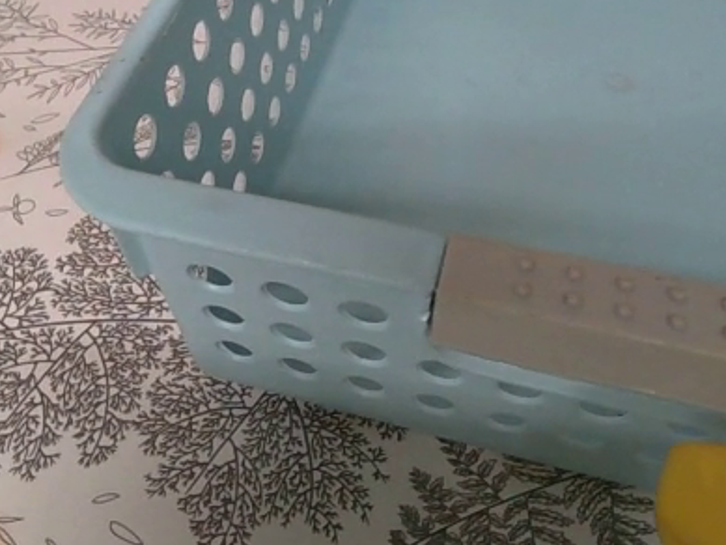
- more remote of the point at (x=112, y=96) and the point at (x=152, y=499): point at (x=152, y=499)
- the point at (x=305, y=105) depth from viewpoint (meters): 0.23
- distance from camera to the basket at (x=301, y=264) (meters): 0.10
- the point at (x=51, y=146) z distance from camera (meters): 0.23
- viewer distance to the point at (x=36, y=196) (meters): 0.22
- distance from the point at (x=112, y=96) to the point at (x=51, y=146) (meters): 0.12
- lens-to-point at (x=157, y=542) distance (meters): 0.16
